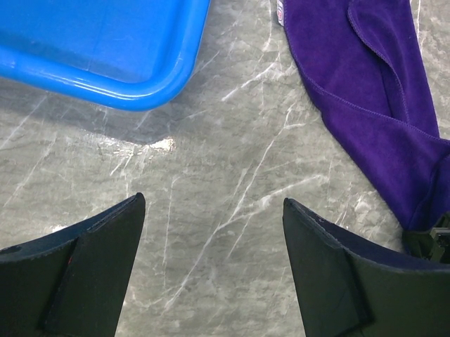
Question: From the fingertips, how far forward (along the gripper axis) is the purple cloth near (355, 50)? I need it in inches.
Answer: around 10.7 in

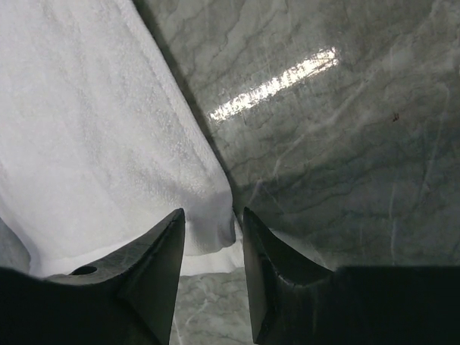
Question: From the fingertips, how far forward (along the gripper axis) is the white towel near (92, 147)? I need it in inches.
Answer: around 2.5 in

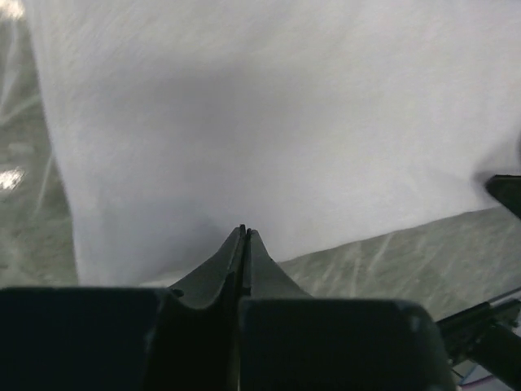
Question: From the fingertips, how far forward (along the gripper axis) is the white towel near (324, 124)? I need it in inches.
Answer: around 3.3 in

